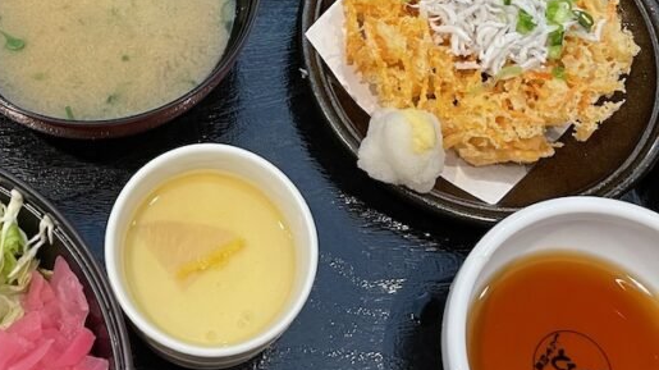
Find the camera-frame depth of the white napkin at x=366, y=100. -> Approx. 0.469 m.
